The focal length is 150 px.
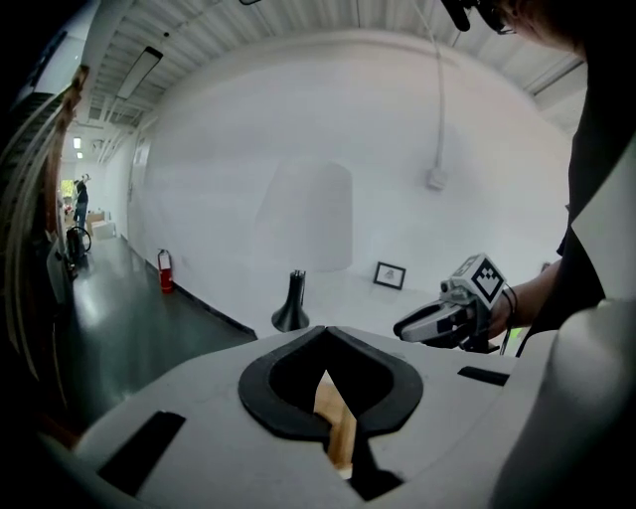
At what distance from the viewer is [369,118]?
620 millimetres

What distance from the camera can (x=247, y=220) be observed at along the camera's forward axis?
2.893 feet

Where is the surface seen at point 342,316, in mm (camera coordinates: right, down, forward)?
(105, 334, 747)

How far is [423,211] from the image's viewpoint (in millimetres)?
658

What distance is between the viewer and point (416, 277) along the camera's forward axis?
0.720 m

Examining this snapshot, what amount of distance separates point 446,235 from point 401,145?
51.5cm

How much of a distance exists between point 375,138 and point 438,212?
0.498 metres

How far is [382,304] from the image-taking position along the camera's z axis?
717 mm

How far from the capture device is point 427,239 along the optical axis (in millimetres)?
676

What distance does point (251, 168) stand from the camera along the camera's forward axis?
81.3 centimetres

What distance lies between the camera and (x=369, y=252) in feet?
2.486

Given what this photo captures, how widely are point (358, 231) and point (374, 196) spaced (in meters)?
0.193

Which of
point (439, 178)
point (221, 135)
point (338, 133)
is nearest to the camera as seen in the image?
point (439, 178)

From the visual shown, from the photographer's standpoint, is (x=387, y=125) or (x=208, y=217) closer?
(x=387, y=125)

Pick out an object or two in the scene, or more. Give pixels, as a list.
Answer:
- fire extinguisher (166,270)

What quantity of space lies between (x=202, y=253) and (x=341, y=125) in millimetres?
1337

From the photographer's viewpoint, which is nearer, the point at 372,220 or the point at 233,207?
the point at 372,220

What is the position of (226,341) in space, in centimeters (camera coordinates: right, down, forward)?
(-76.2, 70.4, 97.1)
